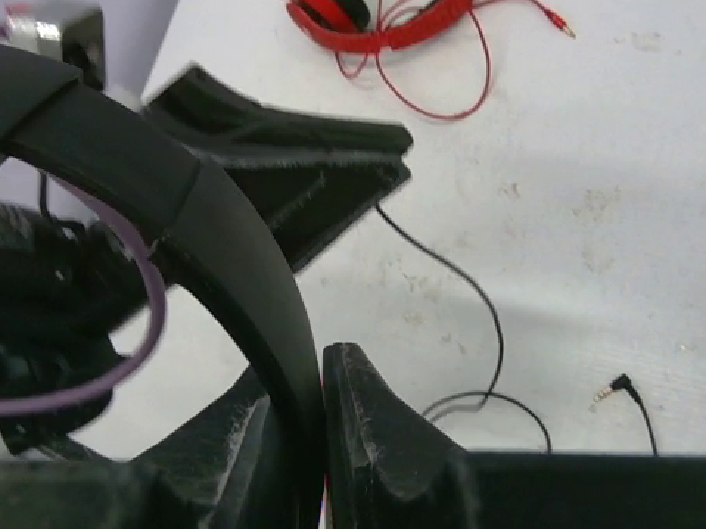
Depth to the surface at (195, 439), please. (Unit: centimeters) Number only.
8.4
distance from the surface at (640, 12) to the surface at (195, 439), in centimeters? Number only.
57.4
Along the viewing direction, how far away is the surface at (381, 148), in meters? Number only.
0.304
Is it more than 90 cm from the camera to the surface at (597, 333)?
No
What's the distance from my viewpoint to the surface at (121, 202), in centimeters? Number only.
7.7
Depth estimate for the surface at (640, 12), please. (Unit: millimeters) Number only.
540
